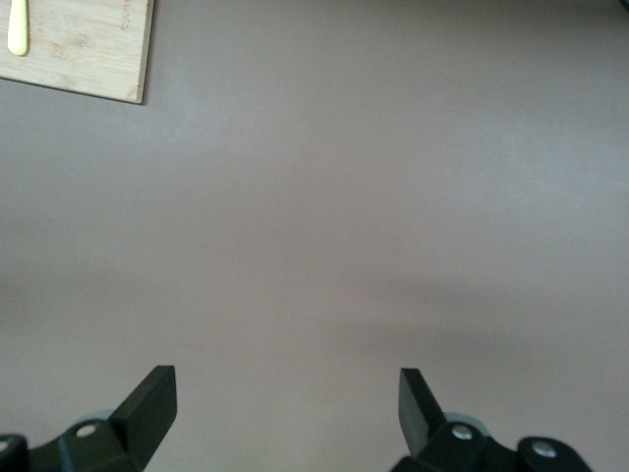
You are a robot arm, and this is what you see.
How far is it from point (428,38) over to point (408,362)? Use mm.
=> About 474mm.
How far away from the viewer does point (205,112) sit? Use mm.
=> About 535mm.
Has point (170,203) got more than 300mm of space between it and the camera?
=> Yes
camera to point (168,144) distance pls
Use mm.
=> I'd estimate 541mm.
